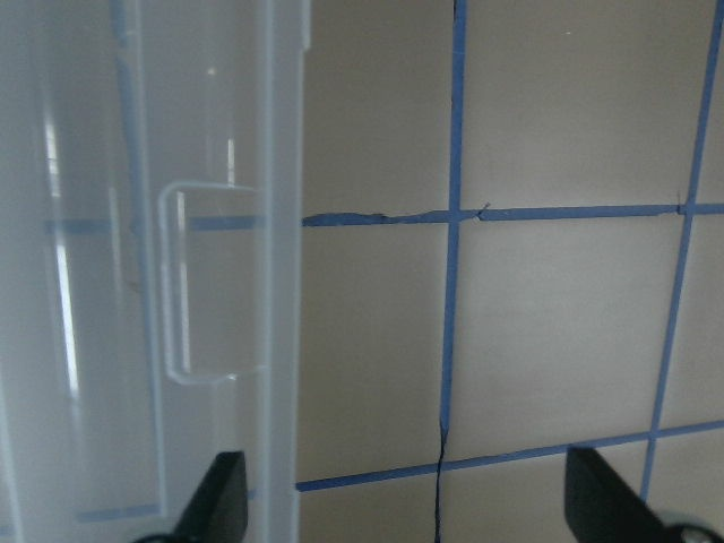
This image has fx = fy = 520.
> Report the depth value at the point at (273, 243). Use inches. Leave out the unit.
15.8
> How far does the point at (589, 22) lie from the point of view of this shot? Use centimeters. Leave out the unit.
41.4
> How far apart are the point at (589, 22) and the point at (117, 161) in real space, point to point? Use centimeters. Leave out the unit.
37.4
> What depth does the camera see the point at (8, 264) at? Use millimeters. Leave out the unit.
362
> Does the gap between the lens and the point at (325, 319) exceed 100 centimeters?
No.
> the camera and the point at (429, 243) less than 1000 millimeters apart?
Yes.
